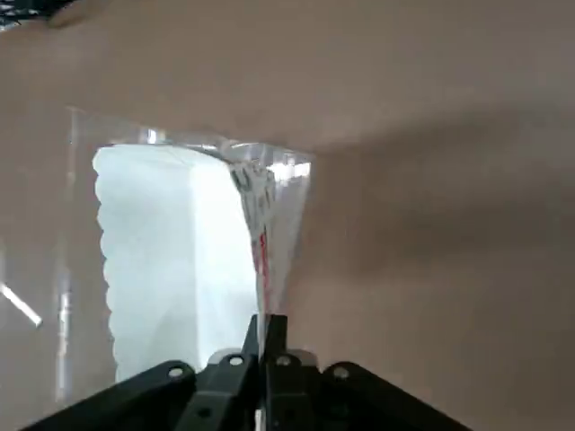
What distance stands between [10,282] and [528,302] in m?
0.579

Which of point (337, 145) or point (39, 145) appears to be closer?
point (337, 145)

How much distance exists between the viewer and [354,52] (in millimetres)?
297

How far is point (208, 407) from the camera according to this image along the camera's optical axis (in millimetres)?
80

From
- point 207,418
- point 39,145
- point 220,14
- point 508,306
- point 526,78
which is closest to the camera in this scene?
point 207,418

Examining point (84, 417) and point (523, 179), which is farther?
point (523, 179)

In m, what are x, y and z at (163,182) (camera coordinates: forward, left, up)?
(0.180, 0.065, 0.020)

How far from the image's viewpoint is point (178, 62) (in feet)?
1.107

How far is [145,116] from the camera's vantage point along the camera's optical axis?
353 millimetres

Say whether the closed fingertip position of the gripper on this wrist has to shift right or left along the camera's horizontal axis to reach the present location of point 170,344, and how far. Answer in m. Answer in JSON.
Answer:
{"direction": "left", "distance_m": 0.069}

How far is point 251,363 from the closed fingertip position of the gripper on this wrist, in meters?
0.044

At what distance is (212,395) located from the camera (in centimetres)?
8.7

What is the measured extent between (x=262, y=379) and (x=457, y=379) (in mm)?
269

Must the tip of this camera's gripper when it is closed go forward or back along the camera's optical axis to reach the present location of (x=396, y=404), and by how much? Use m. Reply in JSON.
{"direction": "back", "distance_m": 0.067}

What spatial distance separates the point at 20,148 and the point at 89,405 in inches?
16.98

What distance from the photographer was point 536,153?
273mm

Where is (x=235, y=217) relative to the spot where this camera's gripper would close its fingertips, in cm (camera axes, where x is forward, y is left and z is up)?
(1.7, 1.8, 5.2)

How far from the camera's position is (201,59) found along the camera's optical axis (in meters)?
0.331

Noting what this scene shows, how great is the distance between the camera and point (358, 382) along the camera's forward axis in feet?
0.324

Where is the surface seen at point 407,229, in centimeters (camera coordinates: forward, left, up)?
(30.6, -10.4, -0.8)

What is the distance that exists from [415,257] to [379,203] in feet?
0.188

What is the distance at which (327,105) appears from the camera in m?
0.307

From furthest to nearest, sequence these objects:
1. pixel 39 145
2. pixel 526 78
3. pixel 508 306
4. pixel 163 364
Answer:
pixel 39 145, pixel 508 306, pixel 526 78, pixel 163 364

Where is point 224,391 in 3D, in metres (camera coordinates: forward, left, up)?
(0.091, 0.017, -0.045)

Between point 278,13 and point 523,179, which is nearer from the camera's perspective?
point 523,179

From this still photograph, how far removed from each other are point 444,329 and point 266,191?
0.830 ft
